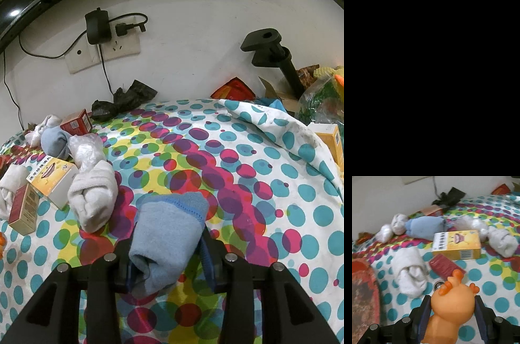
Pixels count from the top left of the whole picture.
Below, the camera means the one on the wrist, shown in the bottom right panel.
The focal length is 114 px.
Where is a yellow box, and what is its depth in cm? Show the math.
Position in the image: (456, 246)
Opposite edges: (432, 246), (480, 244)
Size in pixels = √((480 - 432)² + (246 - 244)²) = 48 px
Actual size ≈ 8.6 cm
Distance = focal length · actual size / size in pixels = 114 · 8.6 / 48 = 20.4 cm
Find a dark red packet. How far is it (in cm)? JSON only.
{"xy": [446, 268], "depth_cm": 17.1}
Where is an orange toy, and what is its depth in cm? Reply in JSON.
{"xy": [451, 309], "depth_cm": 9.5}
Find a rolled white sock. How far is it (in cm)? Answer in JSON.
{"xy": [411, 273], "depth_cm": 16.8}
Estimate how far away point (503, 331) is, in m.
0.061
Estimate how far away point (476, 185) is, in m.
0.319
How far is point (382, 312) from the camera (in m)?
0.176
